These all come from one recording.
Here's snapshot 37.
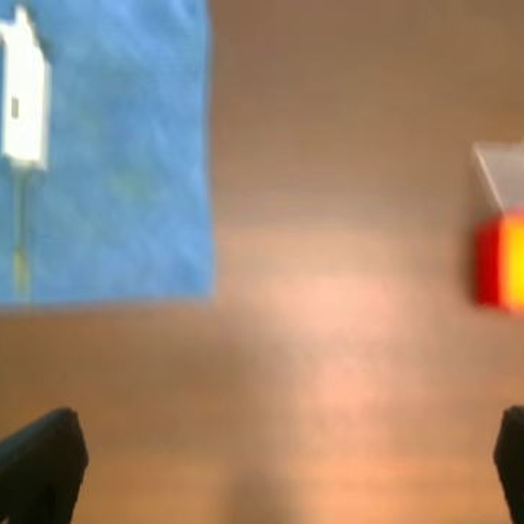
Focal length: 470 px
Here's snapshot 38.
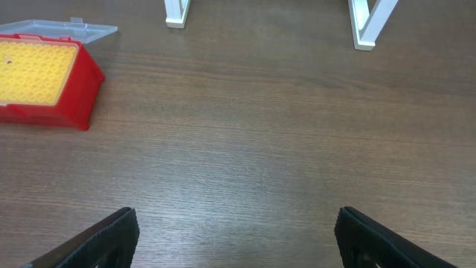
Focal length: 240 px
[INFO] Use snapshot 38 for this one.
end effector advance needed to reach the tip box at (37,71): 18 cm.
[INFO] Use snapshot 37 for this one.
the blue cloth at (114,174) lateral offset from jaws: Left 18 cm.
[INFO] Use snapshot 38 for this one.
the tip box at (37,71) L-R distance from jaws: Left 21 cm.
